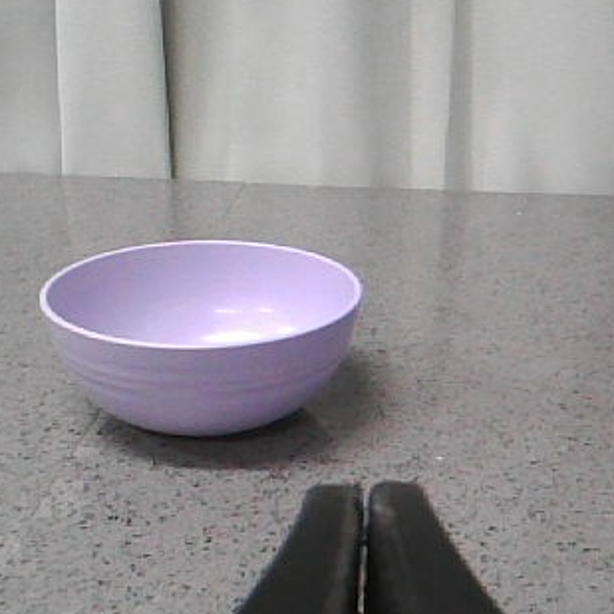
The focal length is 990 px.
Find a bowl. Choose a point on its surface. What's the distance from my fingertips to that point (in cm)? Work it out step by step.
Where the fingertips would meet: at (369, 560), depth: about 12.0 cm
Bowl: at (275, 307), depth: about 47.1 cm
Forward = object depth - fingertip depth = 47.1 - 12.0 = 35.1 cm
Right of the fingertips: about -4.4 cm
Down from the fingertips: about -3.3 cm
Straight-line distance = sqrt(forward^2 + right^2 + down^2) = sqrt(35.1^2 + (-4.4)^2 + (-3.3)^2) = 35.5 cm
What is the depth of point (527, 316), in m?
0.562
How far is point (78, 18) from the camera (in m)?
0.805
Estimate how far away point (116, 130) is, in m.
0.837
